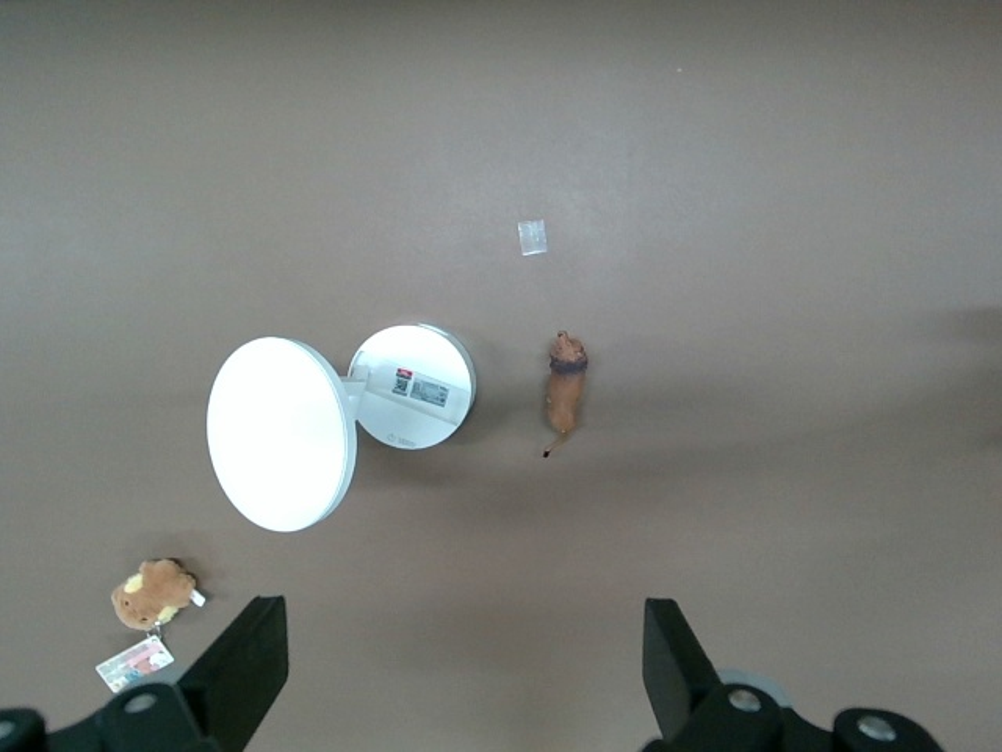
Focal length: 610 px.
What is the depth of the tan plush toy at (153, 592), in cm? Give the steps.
Actual size ≈ 6.3 cm
Edges: (141, 566), (167, 621)
Size in the image = √((167 - 141)² + (621 - 566)²) = 61 px
Depth = focal length × actual size / size in the image = 610 × 6.3 / 61 = 63.0 cm
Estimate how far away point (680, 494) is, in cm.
59.4
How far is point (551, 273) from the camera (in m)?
0.568
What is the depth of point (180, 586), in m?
0.627
